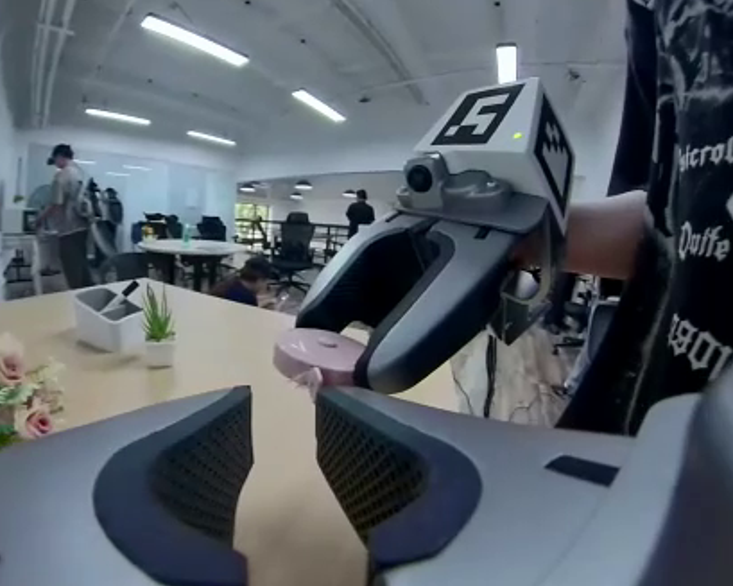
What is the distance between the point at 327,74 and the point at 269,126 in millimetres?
1918

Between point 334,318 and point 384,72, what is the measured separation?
4.87m

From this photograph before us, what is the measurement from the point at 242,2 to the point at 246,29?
0.51 m

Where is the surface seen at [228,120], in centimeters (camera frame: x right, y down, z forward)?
(-277.4, -369.7, 450.1)

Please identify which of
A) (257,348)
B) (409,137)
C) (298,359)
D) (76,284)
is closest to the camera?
(298,359)

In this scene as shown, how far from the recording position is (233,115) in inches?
174.04

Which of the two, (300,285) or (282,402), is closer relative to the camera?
(282,402)

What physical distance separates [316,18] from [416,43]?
1.34 meters

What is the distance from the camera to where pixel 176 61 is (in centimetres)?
245.0

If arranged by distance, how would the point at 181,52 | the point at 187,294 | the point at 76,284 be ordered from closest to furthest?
the point at 187,294
the point at 76,284
the point at 181,52

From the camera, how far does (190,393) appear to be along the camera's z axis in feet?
1.04

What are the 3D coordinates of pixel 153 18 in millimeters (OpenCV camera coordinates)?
(-1699, -2445, 1132)

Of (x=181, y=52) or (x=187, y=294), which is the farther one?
(x=181, y=52)

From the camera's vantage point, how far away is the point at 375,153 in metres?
4.90

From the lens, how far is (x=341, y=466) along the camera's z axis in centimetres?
9.5

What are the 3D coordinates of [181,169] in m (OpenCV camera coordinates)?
(-3.591, -2.465, 4.157)

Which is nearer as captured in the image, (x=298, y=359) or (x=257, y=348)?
(x=298, y=359)

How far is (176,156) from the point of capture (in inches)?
158.85

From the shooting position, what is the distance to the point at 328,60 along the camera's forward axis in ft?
10.55

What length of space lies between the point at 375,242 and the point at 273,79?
510.2 cm

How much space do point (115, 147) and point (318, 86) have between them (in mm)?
4006

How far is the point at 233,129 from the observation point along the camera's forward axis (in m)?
4.68

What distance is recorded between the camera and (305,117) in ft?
15.64
